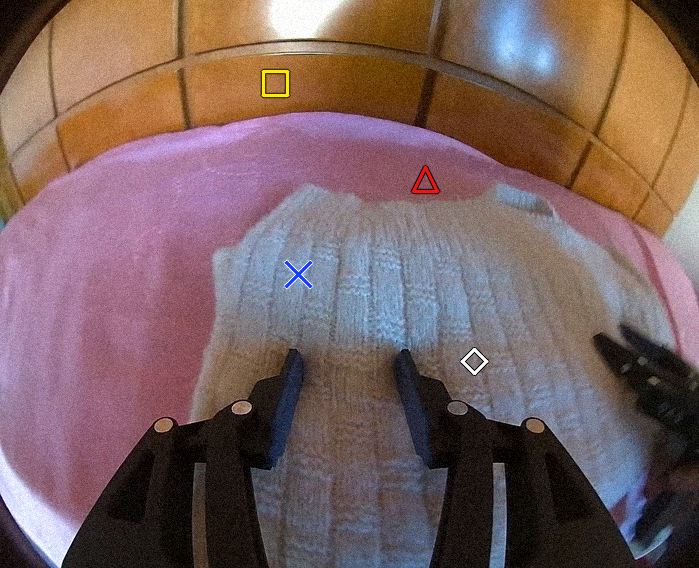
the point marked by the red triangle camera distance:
0.254 m
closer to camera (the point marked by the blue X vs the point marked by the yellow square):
The point marked by the blue X
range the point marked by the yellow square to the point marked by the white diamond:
0.412 m
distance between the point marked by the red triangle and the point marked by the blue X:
0.195 m
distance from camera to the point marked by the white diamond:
0.108 m
